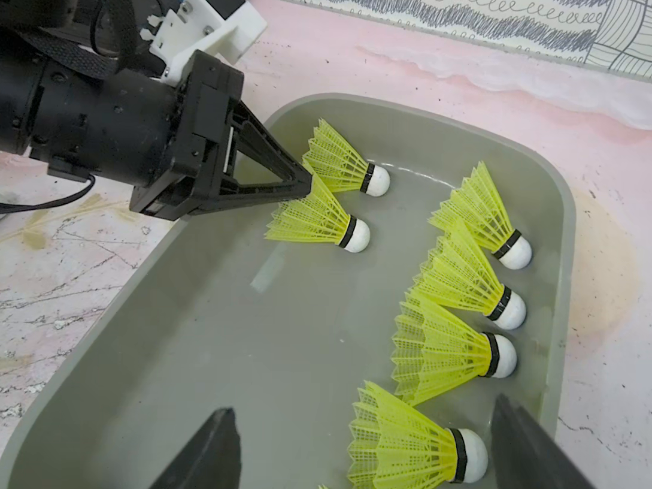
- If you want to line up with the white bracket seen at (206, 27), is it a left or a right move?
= left
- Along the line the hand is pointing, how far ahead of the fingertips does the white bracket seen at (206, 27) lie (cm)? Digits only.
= 21.3
